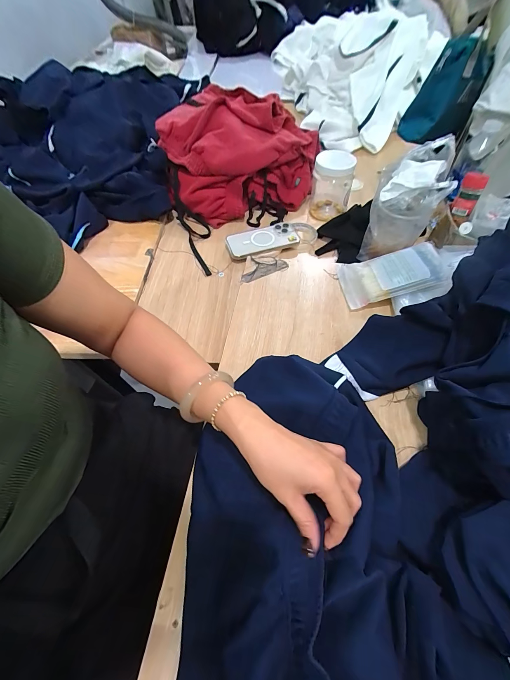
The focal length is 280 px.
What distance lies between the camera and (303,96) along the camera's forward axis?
1076 millimetres

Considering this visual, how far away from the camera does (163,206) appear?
709mm

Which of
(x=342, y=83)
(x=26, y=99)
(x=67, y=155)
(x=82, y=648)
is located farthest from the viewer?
(x=342, y=83)

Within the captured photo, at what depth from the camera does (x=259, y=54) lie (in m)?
1.449

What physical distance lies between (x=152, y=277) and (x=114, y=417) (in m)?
0.340

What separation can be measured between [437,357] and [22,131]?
1.088 m

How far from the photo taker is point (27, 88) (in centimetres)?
88.2

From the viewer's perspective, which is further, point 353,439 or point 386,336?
point 386,336

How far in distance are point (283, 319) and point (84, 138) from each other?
0.745 metres

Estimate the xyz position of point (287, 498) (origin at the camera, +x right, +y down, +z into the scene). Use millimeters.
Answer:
(32, 152, 246)

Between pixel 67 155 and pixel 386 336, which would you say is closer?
pixel 386 336

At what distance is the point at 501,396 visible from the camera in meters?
0.262

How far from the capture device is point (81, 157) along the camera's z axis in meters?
0.758

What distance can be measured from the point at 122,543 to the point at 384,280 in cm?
53.4

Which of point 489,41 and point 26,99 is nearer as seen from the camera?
point 489,41

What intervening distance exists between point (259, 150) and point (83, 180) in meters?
0.424

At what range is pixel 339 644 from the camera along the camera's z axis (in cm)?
21.7

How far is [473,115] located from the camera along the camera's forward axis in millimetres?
578

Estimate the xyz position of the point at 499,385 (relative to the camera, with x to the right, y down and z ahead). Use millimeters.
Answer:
(260, 50, 271)

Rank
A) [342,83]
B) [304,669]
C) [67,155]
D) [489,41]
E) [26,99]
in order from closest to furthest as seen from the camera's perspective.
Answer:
[304,669] → [489,41] → [67,155] → [26,99] → [342,83]

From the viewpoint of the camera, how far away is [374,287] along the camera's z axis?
1.587ft

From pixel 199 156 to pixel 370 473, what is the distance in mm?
735

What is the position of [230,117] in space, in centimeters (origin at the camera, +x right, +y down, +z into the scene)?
(-4.9, -50.2, 68.2)
